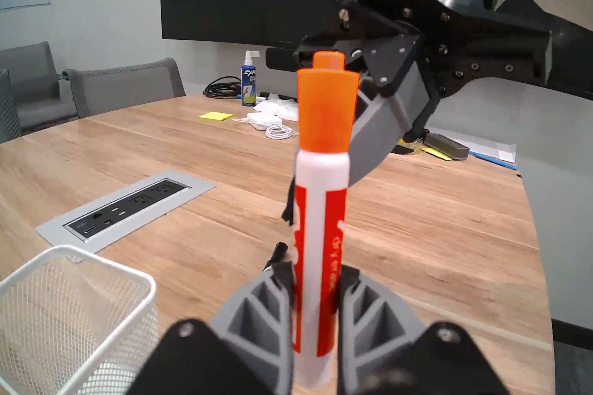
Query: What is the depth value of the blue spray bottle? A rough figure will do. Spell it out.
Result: One thousand thirty-six millimetres
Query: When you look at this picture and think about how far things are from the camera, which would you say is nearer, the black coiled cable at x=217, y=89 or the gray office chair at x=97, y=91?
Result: The gray office chair
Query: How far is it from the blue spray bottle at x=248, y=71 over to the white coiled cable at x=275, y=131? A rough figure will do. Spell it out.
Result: Three hundred sixty-eight millimetres
